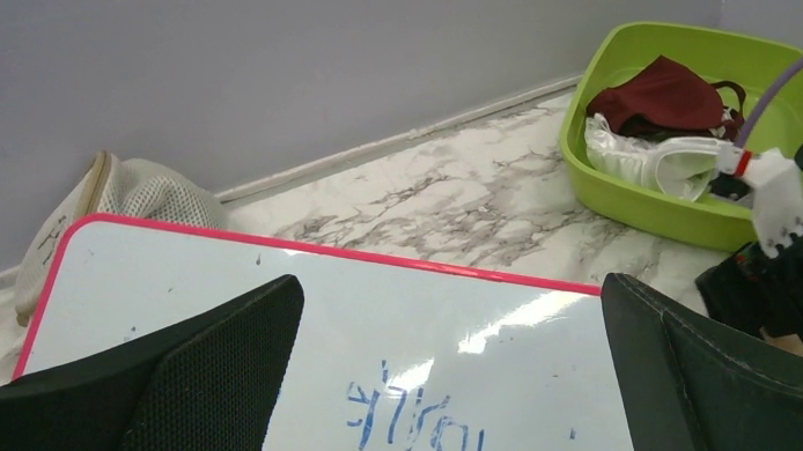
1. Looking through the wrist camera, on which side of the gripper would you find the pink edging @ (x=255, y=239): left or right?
left
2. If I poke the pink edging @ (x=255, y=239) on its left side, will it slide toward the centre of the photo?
yes
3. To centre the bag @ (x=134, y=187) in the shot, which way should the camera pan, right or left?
left
